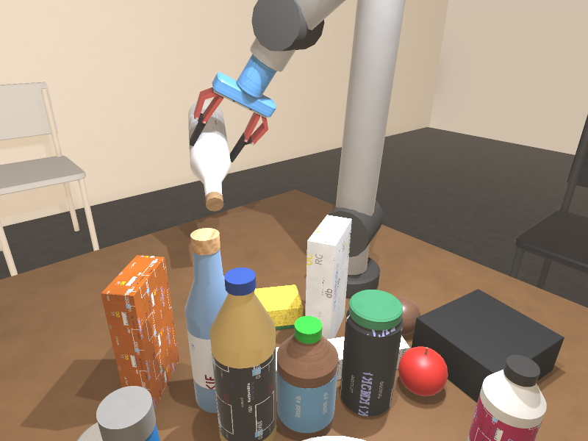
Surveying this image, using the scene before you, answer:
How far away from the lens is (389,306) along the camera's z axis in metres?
0.461

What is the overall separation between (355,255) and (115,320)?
38.4 cm

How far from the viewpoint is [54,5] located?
7.610ft

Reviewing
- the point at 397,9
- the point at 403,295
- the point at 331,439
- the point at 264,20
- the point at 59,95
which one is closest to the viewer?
the point at 331,439

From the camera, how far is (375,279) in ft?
2.388

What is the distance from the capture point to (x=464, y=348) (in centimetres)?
52.6

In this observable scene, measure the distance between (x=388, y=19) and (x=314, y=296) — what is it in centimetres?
38.9

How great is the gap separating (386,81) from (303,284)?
379 millimetres

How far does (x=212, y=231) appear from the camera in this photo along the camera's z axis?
439mm

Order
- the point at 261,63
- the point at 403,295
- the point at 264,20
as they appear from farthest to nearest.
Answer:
the point at 403,295 > the point at 261,63 > the point at 264,20

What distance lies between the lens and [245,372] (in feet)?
1.328

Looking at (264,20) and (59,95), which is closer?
(264,20)

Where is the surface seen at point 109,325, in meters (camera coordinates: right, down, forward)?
(-0.206, 0.118, 0.459)

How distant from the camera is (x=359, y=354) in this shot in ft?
1.519

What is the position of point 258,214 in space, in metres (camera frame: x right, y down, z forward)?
(-0.090, -0.014, 1.043)

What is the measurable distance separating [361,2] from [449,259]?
53.0cm

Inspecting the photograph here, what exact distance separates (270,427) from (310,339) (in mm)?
118

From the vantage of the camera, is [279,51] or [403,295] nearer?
[279,51]

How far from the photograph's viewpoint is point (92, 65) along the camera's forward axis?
2544 mm

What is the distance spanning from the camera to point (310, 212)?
106.3cm

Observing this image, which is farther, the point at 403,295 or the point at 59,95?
the point at 59,95

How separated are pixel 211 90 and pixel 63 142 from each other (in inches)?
90.08

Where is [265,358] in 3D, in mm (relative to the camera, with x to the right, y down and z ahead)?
(-28, 138, 411)
